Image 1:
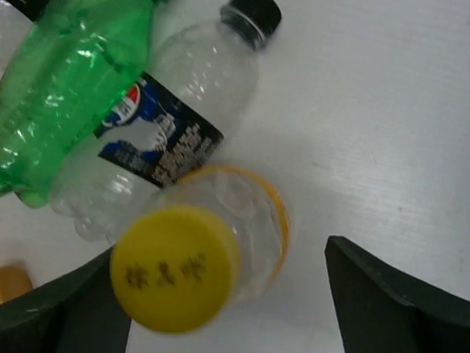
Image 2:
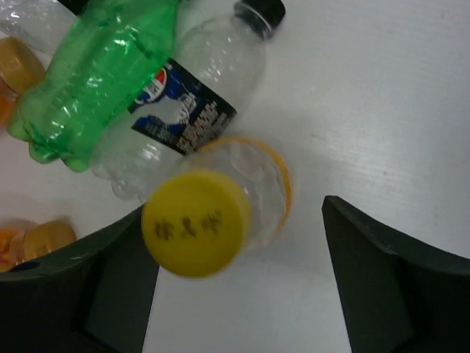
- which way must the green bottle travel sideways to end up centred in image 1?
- right
